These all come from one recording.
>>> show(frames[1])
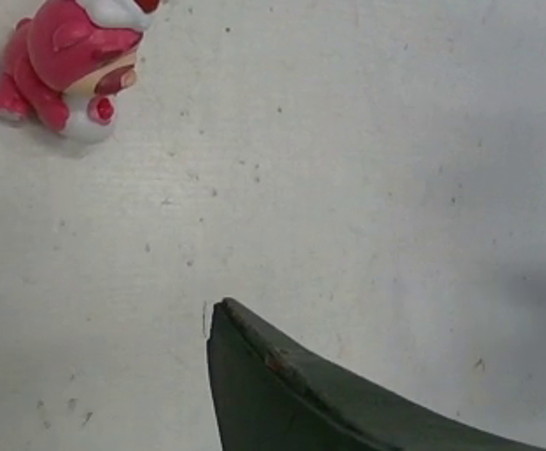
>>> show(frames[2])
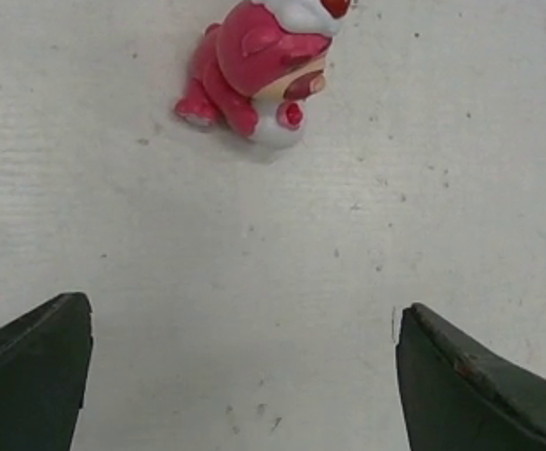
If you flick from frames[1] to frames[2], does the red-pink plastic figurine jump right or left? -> Right.
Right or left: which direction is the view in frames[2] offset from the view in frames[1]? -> Left.
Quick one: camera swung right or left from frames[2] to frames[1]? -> Right.
